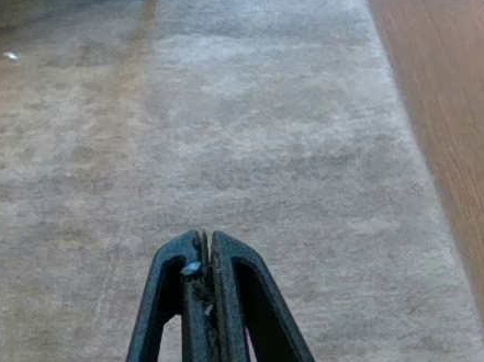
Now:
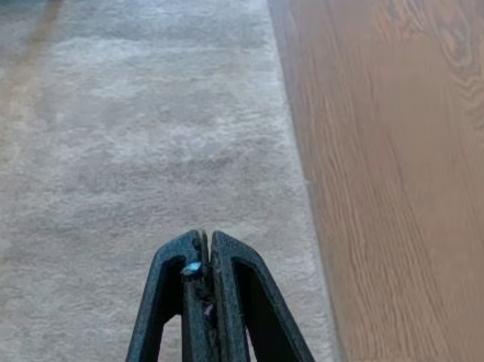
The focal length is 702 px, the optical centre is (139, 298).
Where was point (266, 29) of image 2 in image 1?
[367, 26]
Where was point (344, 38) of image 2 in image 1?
[447, 36]
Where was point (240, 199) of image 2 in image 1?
[367, 194]
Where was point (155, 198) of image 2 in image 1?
[281, 193]
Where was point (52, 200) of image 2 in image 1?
[176, 196]
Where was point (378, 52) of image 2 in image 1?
[483, 48]
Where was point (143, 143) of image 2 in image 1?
[260, 139]
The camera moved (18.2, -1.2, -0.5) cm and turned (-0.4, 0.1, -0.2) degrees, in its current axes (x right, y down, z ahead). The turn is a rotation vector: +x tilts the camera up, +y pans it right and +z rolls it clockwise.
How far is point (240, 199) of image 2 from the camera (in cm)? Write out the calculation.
Same point in image 1: (367, 194)
Lens distortion: small
Without the rotation = (367, 194) rotated by (0.4, -0.1, 0.2) degrees = (366, 190)
Parallax in x = 366 - 240 = 126 px
Pixels from centre = 366 - 139 = 227 px
Depth = (focal length * move right - pixels from centre * move ahead) / parallax = (702 * 18.2 - 227 * (-0.5)) / 126 = (12776.4 - (-113.5)) / 126 = 12889.9 / 126 = 102.3 cm
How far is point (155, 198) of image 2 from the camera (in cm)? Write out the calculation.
Same point in image 1: (281, 193)
Lens distortion: small
Without the rotation = (281, 193) rotated by (0.4, -0.1, 0.2) degrees = (280, 189)
Parallax in x = 280 - 155 = 125 px
Pixels from centre = 280 - 139 = 141 px
Depth = (focal length * move right - pixels from centre * move ahead) / parallax = (702 * 18.2 - 141 * (-0.5)) / 125 = (12776.4 - (-70.5)) / 125 = 12846.9 / 125 = 102.8 cm
